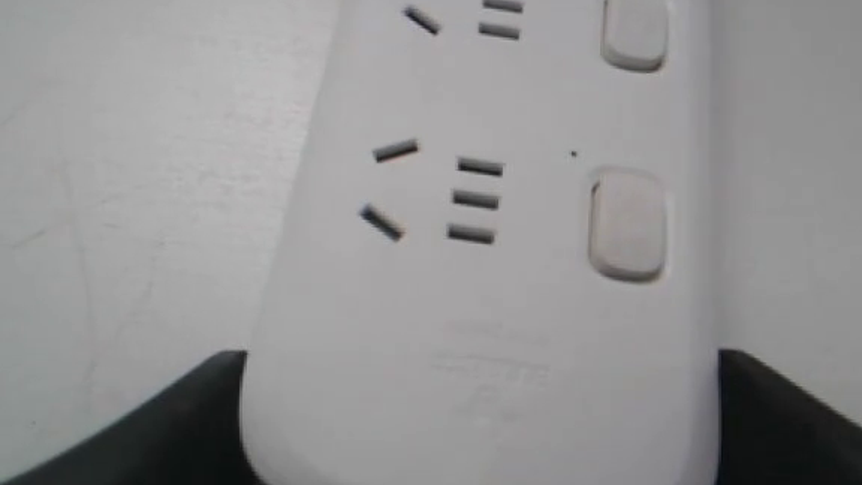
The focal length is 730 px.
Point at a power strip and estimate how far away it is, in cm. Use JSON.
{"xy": [484, 354], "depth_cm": 10.8}
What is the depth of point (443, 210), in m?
0.119
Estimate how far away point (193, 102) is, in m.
0.157
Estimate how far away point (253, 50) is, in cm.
16.3
